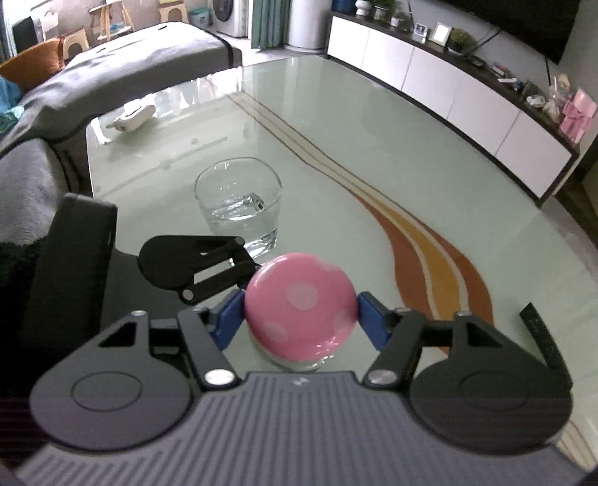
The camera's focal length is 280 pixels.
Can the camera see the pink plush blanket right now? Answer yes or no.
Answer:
no
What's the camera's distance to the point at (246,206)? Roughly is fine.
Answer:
40 centimetres
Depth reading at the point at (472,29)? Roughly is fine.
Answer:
175 centimetres
